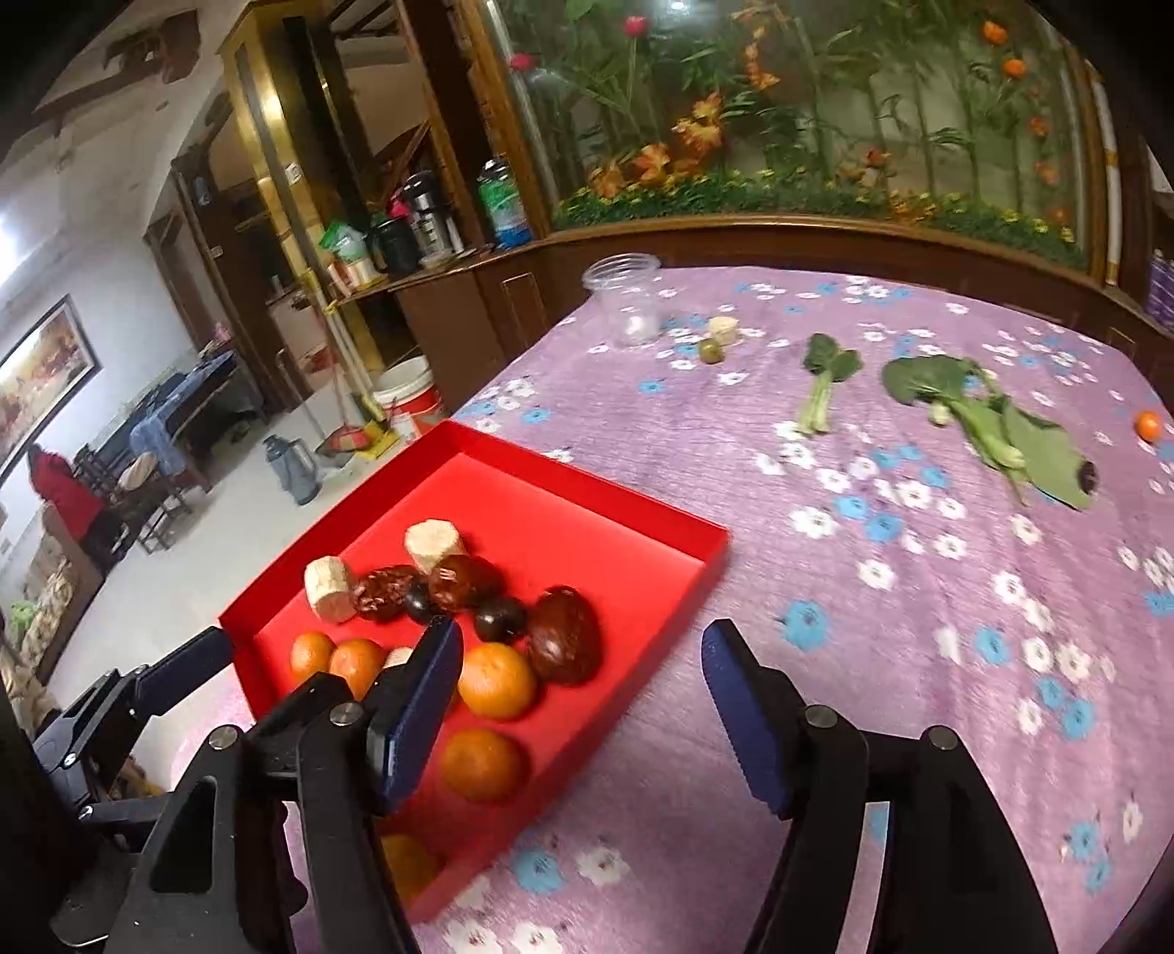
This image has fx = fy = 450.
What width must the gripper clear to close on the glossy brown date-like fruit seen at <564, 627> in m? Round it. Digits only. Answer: 0.03
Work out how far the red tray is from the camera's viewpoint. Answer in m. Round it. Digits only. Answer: 0.28
